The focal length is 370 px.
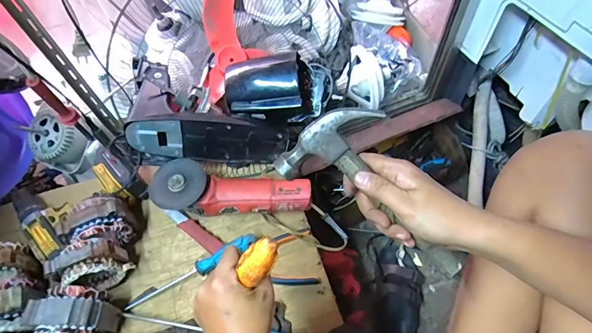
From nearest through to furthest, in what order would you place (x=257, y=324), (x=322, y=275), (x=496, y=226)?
(x=496, y=226) → (x=257, y=324) → (x=322, y=275)

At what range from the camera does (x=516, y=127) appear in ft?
3.44

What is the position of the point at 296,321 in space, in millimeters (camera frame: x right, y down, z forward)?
(2, 256, 612)

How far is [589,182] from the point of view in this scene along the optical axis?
1.203ft

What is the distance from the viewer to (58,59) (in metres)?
0.56

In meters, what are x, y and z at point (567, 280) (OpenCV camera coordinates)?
(0.224, 0.094, 0.305)

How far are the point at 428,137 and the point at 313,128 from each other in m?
0.83

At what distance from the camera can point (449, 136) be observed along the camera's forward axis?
3.263 ft

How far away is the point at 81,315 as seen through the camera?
0.54 metres

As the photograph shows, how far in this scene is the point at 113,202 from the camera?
2.053ft

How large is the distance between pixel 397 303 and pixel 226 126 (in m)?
0.57

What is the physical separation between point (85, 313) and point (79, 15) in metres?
0.70

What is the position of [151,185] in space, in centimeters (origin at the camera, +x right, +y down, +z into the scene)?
(-25.6, 3.3, 65.7)

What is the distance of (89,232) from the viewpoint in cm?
60.8

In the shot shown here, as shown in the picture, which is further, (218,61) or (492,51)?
(492,51)

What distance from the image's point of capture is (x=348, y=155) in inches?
13.46

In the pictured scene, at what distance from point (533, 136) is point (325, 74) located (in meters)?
0.55

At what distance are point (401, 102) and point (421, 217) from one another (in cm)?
72.7

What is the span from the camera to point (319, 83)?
72.8 centimetres

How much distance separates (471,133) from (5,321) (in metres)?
1.05

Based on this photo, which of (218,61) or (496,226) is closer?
(496,226)

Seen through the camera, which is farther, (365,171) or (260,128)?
(260,128)

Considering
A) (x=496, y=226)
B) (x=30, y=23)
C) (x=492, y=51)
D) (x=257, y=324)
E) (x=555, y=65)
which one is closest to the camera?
(x=496, y=226)
